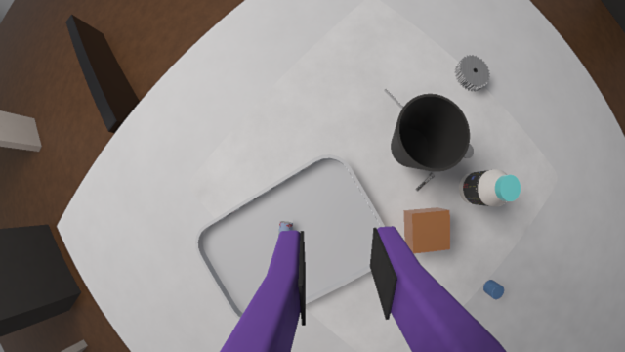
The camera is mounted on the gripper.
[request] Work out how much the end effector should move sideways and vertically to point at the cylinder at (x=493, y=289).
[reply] I'd say 253 mm to the right and 200 mm down.
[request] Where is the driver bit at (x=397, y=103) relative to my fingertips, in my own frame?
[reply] The move is 116 mm to the right, 32 mm up and 296 mm forward.
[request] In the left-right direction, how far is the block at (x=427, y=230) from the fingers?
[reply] Close to 134 mm to the right.
